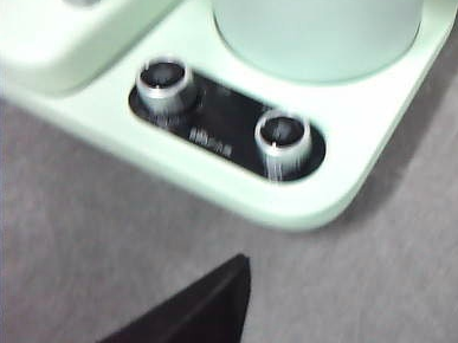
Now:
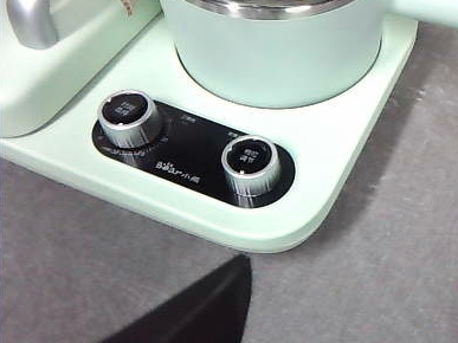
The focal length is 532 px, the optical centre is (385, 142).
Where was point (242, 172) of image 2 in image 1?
[274, 147]
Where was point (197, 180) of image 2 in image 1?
[228, 152]
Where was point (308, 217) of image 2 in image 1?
[336, 198]
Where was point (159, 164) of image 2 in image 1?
[192, 134]
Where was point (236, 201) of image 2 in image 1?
[265, 177]
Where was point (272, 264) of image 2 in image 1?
[296, 243]
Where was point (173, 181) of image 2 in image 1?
[205, 152]
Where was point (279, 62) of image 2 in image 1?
[318, 39]
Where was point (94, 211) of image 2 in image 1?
[124, 175]
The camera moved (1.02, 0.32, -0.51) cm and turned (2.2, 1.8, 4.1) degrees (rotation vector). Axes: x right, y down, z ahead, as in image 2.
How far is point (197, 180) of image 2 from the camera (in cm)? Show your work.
Match in image 1: (228, 152)
Lens distortion: small
Corrected for the turn = (228, 152) rotated by (-2.2, -1.8, -4.1) degrees = (211, 185)
Disparity in x = 211 - 197 = 14 px
Pixels from centre = 211 - 385 = -174 px
Depth = (focal length * move right - pixels from centre * move ahead) / disparity = (532 * 1.02 - (-174) * (-0.51)) / 14 = (542.64 - 88.74) / 14 = 453.9 / 14 = 32.4 cm
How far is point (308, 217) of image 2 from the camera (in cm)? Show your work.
Match in image 1: (336, 198)
Lens distortion: small
Corrected for the turn = (336, 198) rotated by (-2.2, -1.8, -4.1) degrees = (324, 223)
Disparity in x = 324 - 308 = 16 px
Pixels from centre = 324 - 385 = -61 px
Depth = (focal length * move right - pixels from centre * move ahead) / disparity = (532 * 1.02 - (-61) * (-0.51)) / 16 = (542.64 - 31.11) / 16 = 511.53 / 16 = 32.0 cm
